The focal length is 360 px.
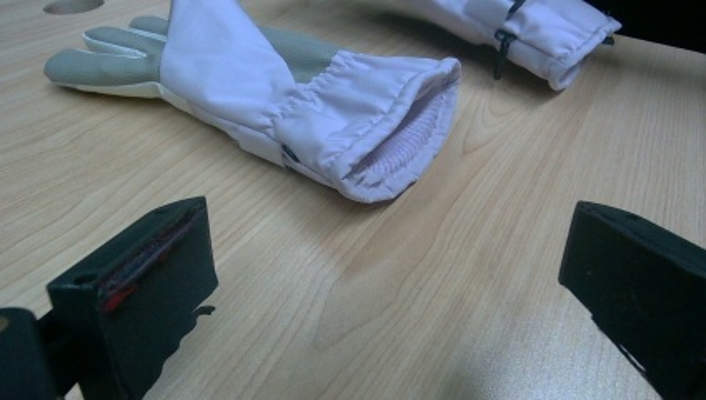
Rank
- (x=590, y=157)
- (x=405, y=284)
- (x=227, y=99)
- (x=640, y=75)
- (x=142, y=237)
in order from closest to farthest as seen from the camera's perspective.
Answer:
(x=142, y=237) → (x=405, y=284) → (x=227, y=99) → (x=590, y=157) → (x=640, y=75)

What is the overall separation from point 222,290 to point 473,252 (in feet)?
0.33

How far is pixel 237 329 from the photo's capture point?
0.12 metres

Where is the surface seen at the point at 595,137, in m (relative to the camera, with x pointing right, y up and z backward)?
(0.144, 0.037, -0.213)

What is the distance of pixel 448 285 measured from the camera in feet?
0.46

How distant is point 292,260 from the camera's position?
0.14m

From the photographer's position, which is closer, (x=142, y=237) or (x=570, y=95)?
(x=142, y=237)

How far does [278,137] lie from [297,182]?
0.03 m

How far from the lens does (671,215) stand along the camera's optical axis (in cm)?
17.0

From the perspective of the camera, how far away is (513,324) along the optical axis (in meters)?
0.13

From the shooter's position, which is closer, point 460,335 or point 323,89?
point 460,335

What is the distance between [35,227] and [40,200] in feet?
0.06

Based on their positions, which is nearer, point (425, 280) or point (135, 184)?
point (425, 280)

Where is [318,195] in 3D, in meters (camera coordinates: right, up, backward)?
(-0.016, 0.002, -0.172)

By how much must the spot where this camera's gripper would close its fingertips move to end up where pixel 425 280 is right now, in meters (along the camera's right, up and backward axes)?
(0.018, -0.024, -0.027)

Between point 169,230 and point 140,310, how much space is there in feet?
0.05

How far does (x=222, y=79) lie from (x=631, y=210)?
0.21 meters

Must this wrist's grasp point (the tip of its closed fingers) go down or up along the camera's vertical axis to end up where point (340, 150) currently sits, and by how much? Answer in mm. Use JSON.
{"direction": "up", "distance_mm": 27}

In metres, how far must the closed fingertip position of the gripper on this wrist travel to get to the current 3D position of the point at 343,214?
0.05

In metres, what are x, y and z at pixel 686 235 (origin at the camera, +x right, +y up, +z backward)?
(0.149, -0.016, -0.161)

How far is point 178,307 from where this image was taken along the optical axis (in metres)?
0.07

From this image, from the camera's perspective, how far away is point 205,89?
0.18m

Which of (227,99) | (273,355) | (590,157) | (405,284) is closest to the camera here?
(273,355)

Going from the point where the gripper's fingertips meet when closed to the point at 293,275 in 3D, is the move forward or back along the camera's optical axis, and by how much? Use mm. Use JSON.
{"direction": "forward", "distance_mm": 27}

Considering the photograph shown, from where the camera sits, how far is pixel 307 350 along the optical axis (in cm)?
12.0

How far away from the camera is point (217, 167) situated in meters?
0.18

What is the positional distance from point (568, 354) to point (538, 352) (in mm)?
10
